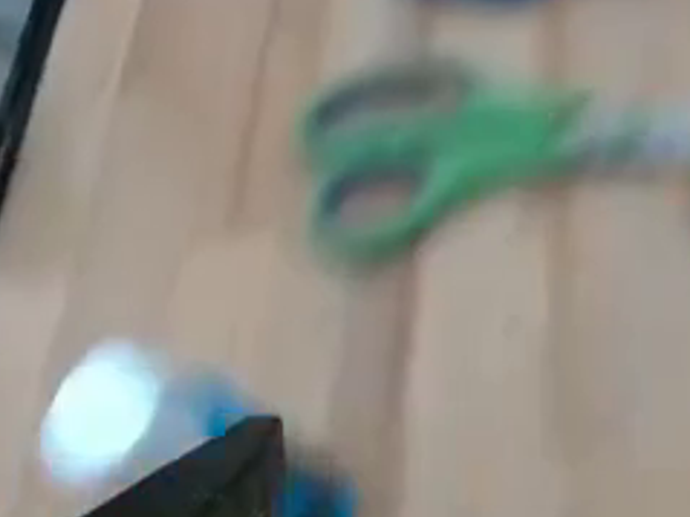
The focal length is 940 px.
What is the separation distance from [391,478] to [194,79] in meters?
0.19

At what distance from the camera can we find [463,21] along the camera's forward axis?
34.2 cm

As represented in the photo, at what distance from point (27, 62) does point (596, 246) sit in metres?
0.28

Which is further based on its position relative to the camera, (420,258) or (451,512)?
(420,258)

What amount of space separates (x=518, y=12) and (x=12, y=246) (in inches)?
8.51

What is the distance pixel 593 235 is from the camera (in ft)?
0.92

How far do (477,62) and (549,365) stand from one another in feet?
0.39

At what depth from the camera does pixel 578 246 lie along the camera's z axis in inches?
11.09

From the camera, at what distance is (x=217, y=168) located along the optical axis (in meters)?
0.36

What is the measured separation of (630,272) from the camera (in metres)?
0.27

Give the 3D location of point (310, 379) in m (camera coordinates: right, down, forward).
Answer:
(-0.010, 0.039, 0.298)

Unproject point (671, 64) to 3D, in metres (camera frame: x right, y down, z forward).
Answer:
(0.106, -0.063, 0.299)

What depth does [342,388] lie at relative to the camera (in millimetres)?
292

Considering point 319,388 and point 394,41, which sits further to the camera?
point 394,41

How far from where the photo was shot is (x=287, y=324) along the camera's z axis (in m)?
0.31

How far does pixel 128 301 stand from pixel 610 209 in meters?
0.17

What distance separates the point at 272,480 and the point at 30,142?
342 millimetres

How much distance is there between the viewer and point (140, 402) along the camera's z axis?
19.8 centimetres

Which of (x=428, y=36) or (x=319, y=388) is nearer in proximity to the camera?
(x=319, y=388)

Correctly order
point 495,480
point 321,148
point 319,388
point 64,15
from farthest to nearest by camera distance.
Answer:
point 64,15 → point 321,148 → point 319,388 → point 495,480

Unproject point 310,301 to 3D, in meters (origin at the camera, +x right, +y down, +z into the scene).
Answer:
(-0.011, 0.015, 0.312)

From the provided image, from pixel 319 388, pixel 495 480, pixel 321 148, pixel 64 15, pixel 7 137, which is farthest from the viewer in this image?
pixel 64 15

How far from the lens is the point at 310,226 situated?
0.33m
